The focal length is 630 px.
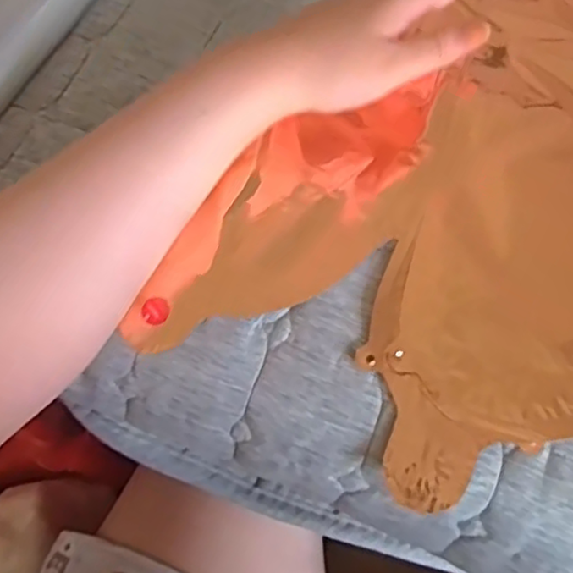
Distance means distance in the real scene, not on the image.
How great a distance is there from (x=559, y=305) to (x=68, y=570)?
42.9 centimetres

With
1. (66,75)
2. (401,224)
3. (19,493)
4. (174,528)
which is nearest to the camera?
(401,224)

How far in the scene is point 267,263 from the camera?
1.205 feet

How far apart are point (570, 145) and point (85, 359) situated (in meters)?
0.308

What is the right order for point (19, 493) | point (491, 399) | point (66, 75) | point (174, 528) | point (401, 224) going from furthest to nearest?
point (19, 493)
point (174, 528)
point (66, 75)
point (401, 224)
point (491, 399)

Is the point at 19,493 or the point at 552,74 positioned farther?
the point at 19,493

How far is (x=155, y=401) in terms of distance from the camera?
36.8 cm

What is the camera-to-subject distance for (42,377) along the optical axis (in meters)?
0.336

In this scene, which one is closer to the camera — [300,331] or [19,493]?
[300,331]

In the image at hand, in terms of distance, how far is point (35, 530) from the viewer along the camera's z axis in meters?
0.614

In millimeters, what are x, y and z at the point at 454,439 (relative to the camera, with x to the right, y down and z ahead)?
(86, 74, 326)

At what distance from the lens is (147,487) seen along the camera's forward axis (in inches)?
22.76

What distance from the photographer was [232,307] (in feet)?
1.201

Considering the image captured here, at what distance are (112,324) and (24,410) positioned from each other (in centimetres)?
5.7

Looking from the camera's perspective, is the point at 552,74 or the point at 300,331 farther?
the point at 552,74

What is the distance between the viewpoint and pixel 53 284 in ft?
1.062

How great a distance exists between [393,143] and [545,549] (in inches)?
9.29

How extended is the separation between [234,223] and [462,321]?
14.1 cm

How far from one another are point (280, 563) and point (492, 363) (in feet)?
0.941

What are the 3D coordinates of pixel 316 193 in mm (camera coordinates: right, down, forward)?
(19, -58, 376)

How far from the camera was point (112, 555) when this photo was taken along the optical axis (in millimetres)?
526

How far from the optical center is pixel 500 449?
0.324 metres

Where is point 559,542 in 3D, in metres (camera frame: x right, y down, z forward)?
(0.136, 0.123, 0.321)
